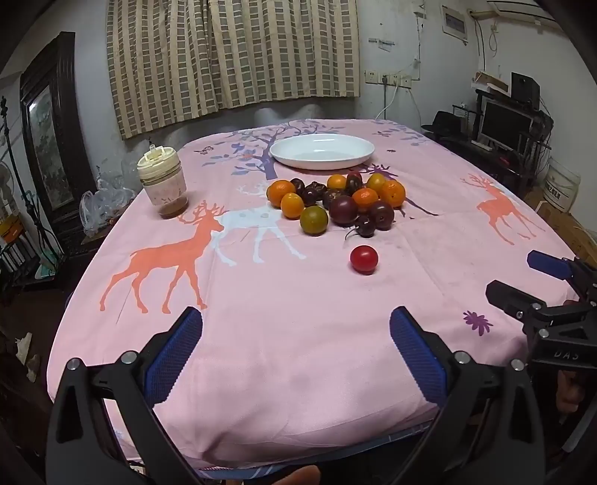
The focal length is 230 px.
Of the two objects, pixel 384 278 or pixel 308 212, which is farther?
pixel 308 212

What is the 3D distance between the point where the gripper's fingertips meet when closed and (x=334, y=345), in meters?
0.078

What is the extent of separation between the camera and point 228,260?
283 millimetres

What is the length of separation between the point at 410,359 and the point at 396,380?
0.085m

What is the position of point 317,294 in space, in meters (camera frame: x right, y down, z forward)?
(0.023, 0.050, 0.233)

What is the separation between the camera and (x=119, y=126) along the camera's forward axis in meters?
0.920

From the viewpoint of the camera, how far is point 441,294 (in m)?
0.205

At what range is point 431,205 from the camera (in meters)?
0.347

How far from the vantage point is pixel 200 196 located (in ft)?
1.397

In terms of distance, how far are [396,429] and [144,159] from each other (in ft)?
1.669

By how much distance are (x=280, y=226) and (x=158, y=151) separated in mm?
273

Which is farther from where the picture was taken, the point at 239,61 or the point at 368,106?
the point at 368,106

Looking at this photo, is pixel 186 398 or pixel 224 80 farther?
pixel 224 80

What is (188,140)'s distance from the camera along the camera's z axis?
1.159 meters

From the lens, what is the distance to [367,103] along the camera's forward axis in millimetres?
1175

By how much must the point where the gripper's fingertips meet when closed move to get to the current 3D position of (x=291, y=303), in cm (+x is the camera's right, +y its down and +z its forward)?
(-0.4, 2.4, 9.6)

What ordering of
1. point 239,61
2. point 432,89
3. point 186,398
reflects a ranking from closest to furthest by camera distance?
1. point 186,398
2. point 239,61
3. point 432,89

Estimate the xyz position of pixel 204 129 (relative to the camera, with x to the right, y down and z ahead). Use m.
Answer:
(-0.532, -0.679, 1.142)

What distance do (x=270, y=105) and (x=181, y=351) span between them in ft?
4.420

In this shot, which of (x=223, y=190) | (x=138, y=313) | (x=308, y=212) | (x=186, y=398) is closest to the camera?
(x=186, y=398)

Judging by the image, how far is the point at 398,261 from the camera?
255mm

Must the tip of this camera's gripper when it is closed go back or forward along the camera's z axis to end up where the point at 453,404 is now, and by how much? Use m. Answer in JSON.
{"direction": "back", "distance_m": 0.088}

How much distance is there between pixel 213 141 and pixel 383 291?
76.7 centimetres

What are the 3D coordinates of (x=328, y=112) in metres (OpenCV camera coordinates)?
(0.195, -0.796, 1.199)

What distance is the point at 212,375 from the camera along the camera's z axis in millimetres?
164

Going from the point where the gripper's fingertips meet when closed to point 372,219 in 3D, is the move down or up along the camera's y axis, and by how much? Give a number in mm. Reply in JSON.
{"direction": "up", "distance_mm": 69}

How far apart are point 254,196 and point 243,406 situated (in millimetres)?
344
